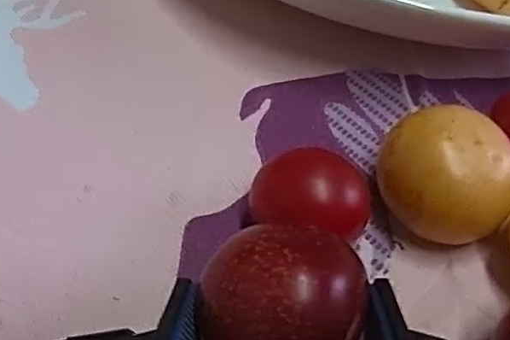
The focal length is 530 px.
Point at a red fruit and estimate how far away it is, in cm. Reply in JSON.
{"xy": [281, 310], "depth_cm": 10.0}
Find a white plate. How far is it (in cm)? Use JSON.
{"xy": [366, 2], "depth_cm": 15.8}
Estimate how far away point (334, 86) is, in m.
0.18
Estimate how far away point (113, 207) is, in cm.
14.7
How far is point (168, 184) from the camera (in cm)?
15.4
